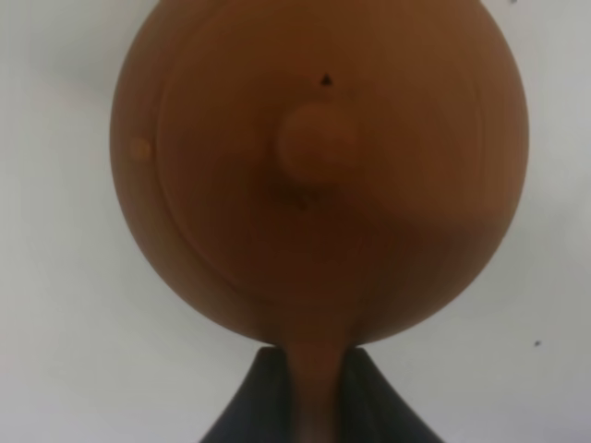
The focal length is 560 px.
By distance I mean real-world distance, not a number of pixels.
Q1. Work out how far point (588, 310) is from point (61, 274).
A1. I get 23cm.

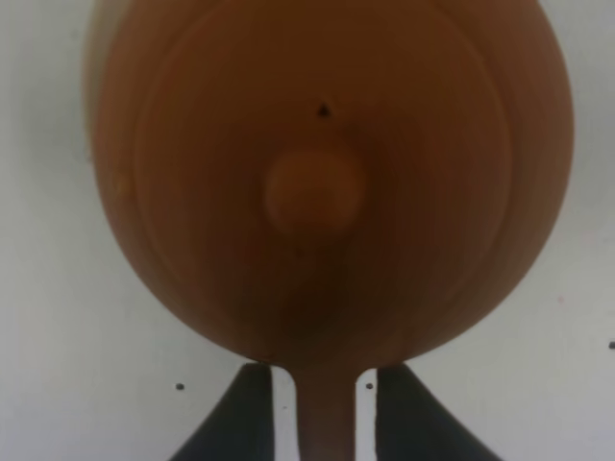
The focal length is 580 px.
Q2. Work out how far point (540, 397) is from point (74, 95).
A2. I get 18cm.

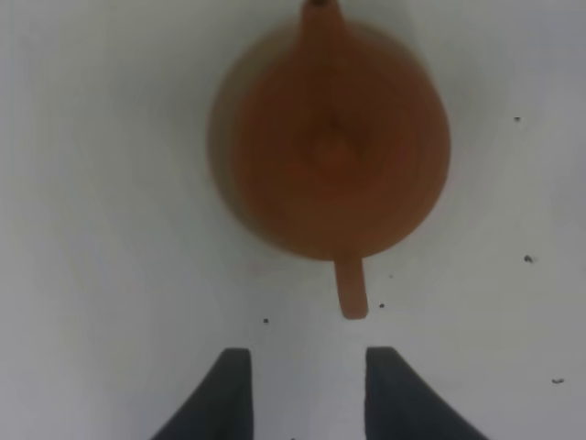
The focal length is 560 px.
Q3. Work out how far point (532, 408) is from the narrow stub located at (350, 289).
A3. I get 11cm.

